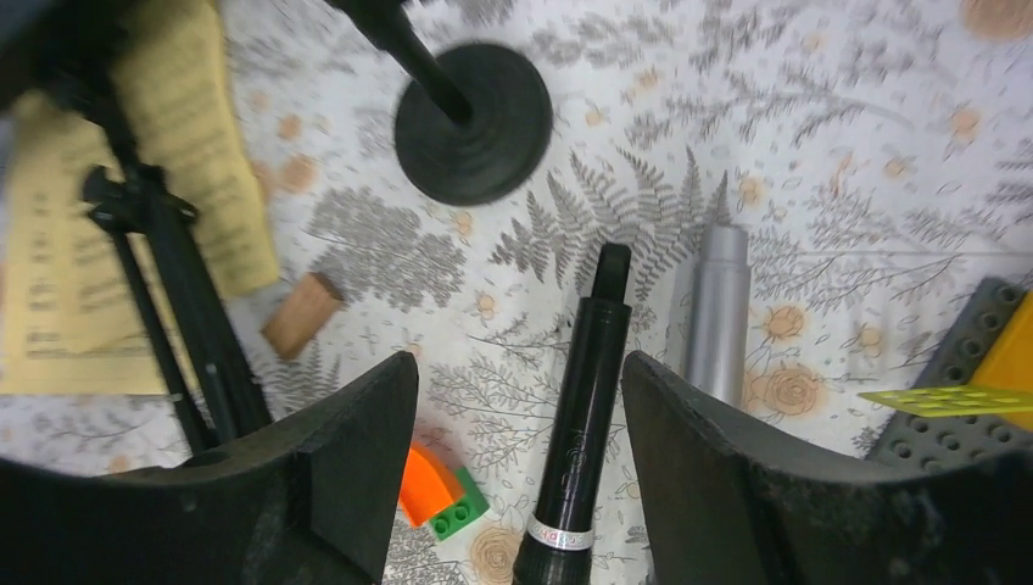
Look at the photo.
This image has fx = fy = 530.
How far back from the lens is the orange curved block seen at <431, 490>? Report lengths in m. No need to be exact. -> 0.31 metres
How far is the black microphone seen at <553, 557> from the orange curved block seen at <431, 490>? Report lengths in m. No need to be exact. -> 0.08 metres
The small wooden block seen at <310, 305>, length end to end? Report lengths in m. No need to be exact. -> 0.06 metres
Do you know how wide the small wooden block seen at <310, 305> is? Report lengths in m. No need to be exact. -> 0.03 metres
